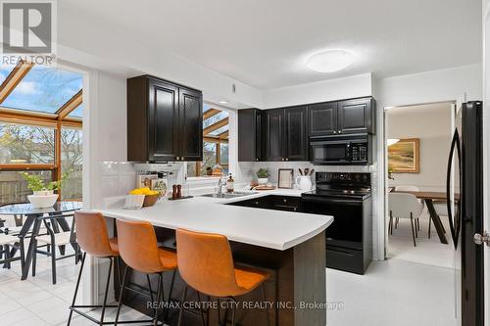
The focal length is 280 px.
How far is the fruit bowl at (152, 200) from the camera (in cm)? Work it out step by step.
Endpoints: (144, 198), (158, 198)
Actual size ≈ 14.1 cm
Size in the image = 158 − 144 = 14 px
Depth = focal length × actual size / size in the image = 280 × 14.1 / 14 = 282.0 cm
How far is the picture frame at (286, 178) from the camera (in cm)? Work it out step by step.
Endpoints: (286, 168), (286, 188)
Actual size ≈ 33.8 cm
Size in the image = 188 − 168 = 20 px
Depth = focal length × actual size / size in the image = 280 × 33.8 / 20 = 473.2 cm
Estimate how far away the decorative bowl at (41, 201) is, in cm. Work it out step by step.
Endpoints: (27, 198), (58, 197)
Actual size ≈ 37.7 cm
Size in the image = √((58 − 27)² + (198 − 197)²) = 31 px
Depth = focal length × actual size / size in the image = 280 × 37.7 / 31 = 340.5 cm
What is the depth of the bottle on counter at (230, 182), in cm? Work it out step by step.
Endpoints: (230, 173), (230, 192)
Actual size ≈ 28.6 cm
Size in the image = 192 − 173 = 19 px
Depth = focal length × actual size / size in the image = 280 × 28.6 / 19 = 421.5 cm
